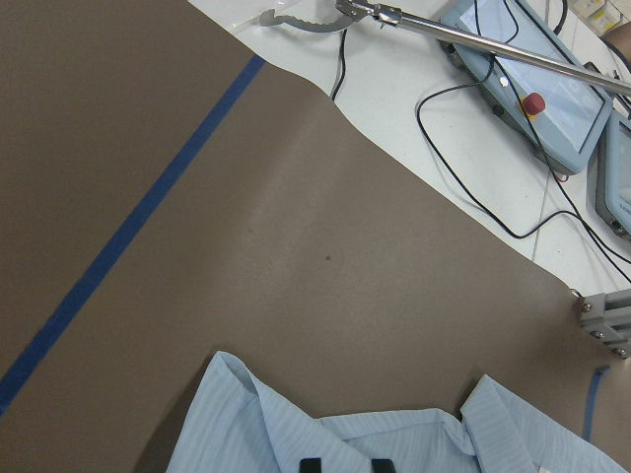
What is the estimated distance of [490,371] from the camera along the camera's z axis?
0.36 metres

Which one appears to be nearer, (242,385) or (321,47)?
(242,385)

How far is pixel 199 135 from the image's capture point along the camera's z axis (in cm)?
31.3

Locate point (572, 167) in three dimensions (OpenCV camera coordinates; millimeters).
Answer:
(367, -103, 655)

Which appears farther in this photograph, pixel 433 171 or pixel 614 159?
pixel 614 159

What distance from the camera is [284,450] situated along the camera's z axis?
0.27m

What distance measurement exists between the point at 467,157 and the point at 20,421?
0.55 metres

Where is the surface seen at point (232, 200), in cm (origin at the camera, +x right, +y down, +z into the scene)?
(-5.6, -2.6, 30.8)

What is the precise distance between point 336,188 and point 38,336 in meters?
0.22

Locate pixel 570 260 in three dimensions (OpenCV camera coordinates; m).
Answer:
(0.350, 0.030, 0.630)

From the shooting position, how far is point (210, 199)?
11.86 inches

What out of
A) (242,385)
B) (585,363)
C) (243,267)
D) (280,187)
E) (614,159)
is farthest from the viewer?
(614,159)

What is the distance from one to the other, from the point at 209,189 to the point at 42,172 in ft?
0.31

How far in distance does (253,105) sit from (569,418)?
0.36 metres

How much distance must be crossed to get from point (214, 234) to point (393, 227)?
146 mm

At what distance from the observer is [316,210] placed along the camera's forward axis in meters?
0.34

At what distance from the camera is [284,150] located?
341mm

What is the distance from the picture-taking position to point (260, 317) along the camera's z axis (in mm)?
292

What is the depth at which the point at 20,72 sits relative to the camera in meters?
0.27

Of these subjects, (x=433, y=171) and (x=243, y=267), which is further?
(x=433, y=171)

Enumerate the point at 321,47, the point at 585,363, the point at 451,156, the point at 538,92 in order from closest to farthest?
1. the point at 585,363
2. the point at 321,47
3. the point at 451,156
4. the point at 538,92

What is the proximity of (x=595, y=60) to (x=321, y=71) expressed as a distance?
24.96 inches

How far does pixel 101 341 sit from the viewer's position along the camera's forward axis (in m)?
0.25
